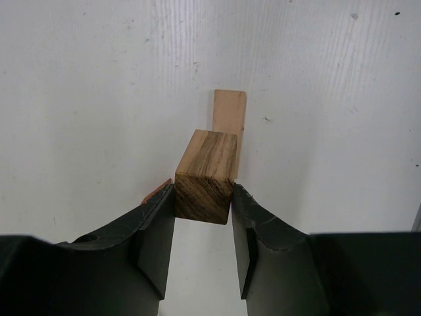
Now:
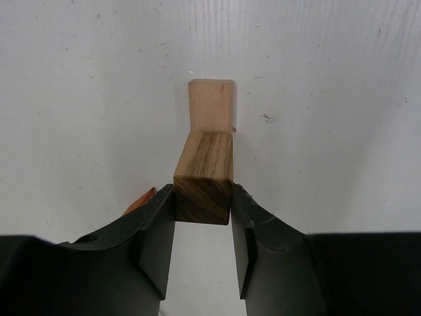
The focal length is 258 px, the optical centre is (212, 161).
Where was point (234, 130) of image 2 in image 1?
[242, 129]
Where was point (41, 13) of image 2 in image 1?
[99, 34]
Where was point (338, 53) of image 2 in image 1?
[314, 76]
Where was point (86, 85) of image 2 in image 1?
[126, 90]
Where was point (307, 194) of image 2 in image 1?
[294, 179]
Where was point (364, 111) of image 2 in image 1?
[331, 116]
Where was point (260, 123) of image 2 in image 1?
[261, 123]
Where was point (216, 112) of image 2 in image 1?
[233, 112]
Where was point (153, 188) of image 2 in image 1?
[169, 179]
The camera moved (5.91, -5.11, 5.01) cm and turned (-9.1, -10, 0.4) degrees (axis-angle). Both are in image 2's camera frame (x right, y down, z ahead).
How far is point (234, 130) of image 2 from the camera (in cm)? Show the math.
Match in image 1: (242, 129)
Lens distortion: small
Without the rotation = (242, 129) rotated by (9.1, 10, -0.4) degrees = (291, 84)
Shift in x = 291 - 234 = 57 px
Pixels from centre = 291 - 212 = 79 px
Depth = (focal length * move right - pixels from centre * move ahead) / shift = (258 * 5.91 - 79 * 5.01) / 57 = (1524.78 - 395.79) / 57 = 1128.99 / 57 = 19.8 cm
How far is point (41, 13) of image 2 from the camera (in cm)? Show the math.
Match in image 1: (99, 34)
Lens distortion: small
Without the rotation = (99, 34) rotated by (9.1, 10, -0.4) degrees = (140, -11)
Shift in x = 140 - 41 = 99 px
Pixels from centre = 140 - 212 = -72 px
Depth = (focal length * move right - pixels from centre * move ahead) / shift = (258 * 5.91 - (-72) * 5.01) / 99 = (1524.78 - (-360.72)) / 99 = 1885.5 / 99 = 19.0 cm
